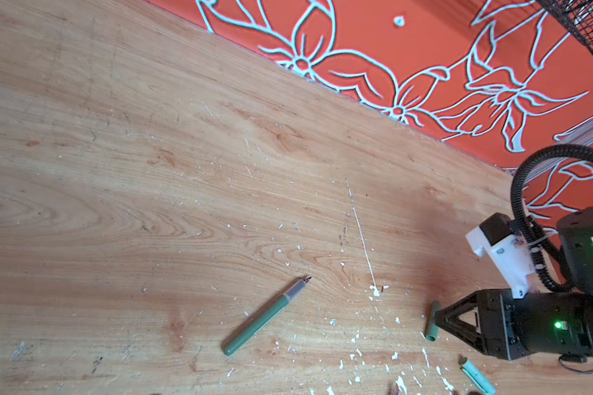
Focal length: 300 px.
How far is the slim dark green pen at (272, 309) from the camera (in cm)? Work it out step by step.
True size ~ 11.9 cm
Endpoints: (224, 353), (310, 277)
Size in pixels = sqrt((310 - 224)**2 + (353 - 277)**2) = 115 px
Depth = focal length * true size / size in pixels = 300 * 11.9 / 115 = 31.0 cm
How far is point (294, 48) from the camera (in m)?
0.53
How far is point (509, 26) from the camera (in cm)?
52.2
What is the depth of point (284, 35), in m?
0.51
